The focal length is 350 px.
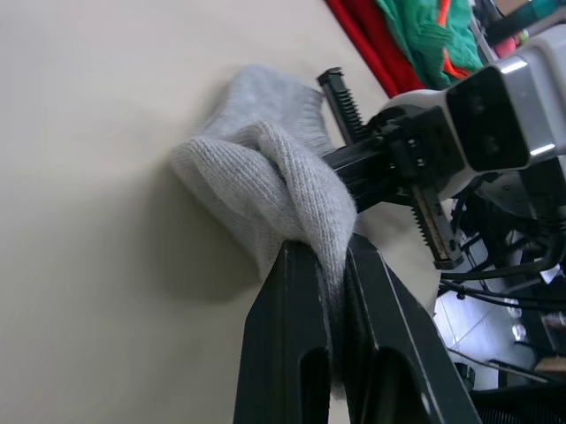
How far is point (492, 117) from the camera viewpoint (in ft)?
0.423

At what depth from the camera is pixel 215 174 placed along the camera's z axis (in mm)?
92

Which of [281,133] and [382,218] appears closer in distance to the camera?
[281,133]

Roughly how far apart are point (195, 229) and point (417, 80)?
290 mm

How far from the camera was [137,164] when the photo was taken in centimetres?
12.6

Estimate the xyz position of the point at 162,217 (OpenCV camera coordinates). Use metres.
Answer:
(-0.043, 0.002, 0.126)

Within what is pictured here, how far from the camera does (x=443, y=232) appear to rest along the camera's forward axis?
0.551 ft

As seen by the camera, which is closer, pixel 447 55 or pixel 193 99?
pixel 193 99

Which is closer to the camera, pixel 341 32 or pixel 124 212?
pixel 124 212

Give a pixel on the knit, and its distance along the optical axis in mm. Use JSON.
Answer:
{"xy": [292, 185], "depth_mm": 79}

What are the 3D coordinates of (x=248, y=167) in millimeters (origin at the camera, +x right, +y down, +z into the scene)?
(-8, -11, 86)

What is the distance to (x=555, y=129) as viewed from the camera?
11.9 cm

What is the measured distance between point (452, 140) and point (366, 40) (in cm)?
21.0

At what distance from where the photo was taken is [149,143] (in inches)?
5.21

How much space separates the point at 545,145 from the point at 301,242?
10.1 centimetres

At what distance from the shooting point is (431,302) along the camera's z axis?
0.790ft

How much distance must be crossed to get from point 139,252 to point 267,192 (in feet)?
0.195

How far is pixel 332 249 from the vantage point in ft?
0.236
